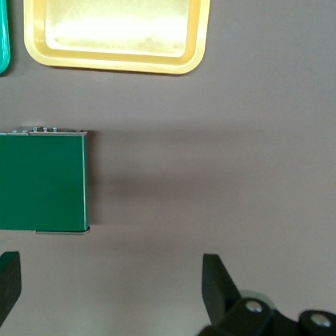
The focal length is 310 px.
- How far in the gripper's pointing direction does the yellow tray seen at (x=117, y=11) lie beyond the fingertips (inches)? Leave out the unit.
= 13.1
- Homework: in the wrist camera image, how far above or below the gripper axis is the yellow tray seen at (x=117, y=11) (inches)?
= up: 9.1
